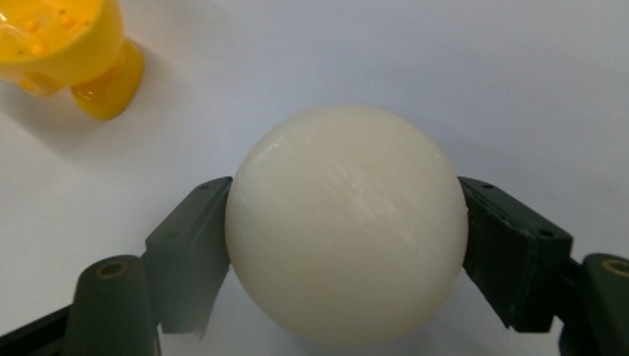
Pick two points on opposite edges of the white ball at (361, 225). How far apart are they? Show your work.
Real span ≈ 6.2 cm
Opposite edges: (226, 225), (466, 225)
Apparent span = 466 - 226 = 240 px
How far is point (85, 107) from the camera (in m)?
0.172
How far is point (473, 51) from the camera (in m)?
0.162
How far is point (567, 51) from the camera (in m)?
0.156
